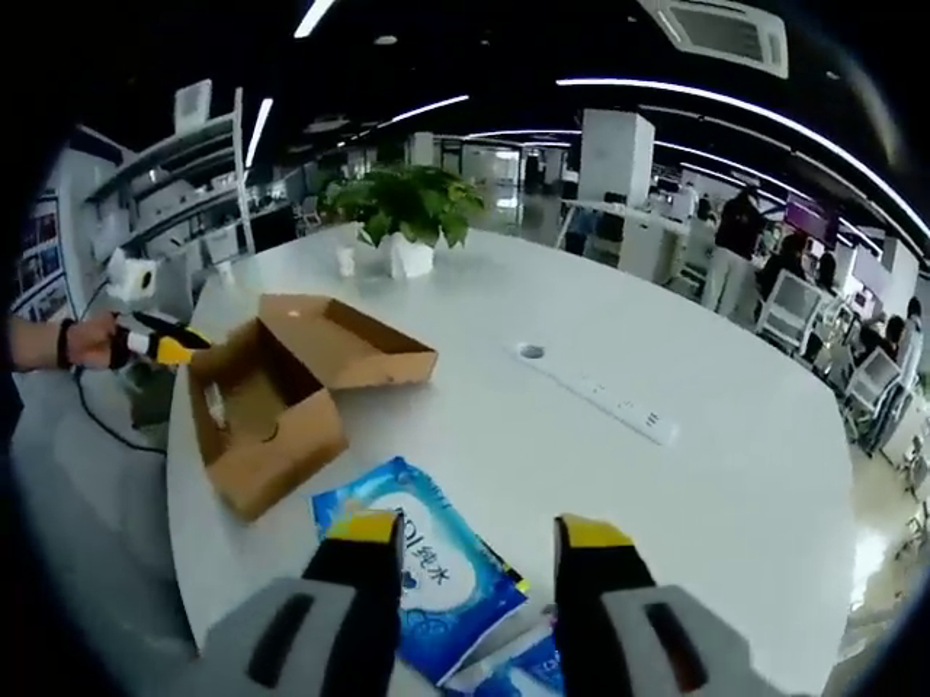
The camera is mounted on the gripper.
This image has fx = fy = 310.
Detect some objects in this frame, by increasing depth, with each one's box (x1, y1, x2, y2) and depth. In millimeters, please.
blue wipes packet: [310, 457, 526, 685], 183 mm
white power strip: [514, 344, 680, 446], 345 mm
cardboard box: [189, 295, 437, 521], 352 mm
green potted plant: [326, 166, 484, 277], 606 mm
small white cup: [336, 245, 356, 277], 748 mm
white office chair: [671, 221, 715, 298], 2308 mm
white office chair: [294, 196, 321, 237], 4058 mm

